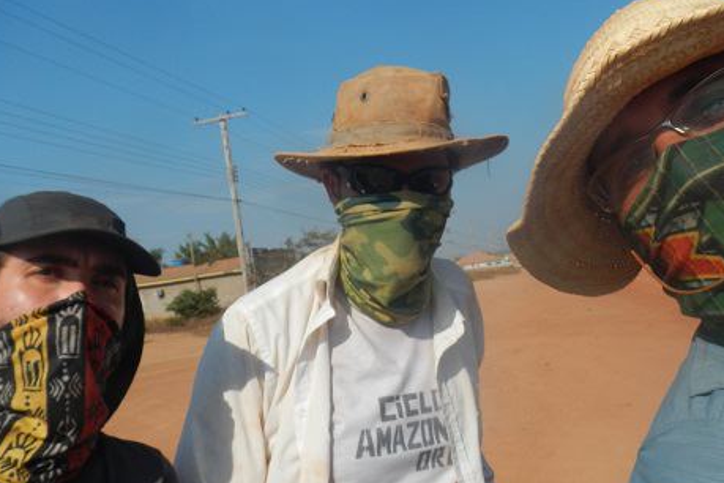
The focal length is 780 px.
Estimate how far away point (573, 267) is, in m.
1.038
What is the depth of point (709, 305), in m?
0.733
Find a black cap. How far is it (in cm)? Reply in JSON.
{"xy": [55, 223], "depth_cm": 84.0}
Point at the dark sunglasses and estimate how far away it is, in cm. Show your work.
Position in the image: (393, 179)
Edges: (336, 172), (450, 182)
Apparent span = sqrt((450 - 336)**2 + (182 - 172)**2) = 114 px
Physical span ~ 15.6 cm
Distance = focal length * physical span / apparent span = 780 * 15.6 / 114 = 106.7 cm
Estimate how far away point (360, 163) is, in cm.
105.3
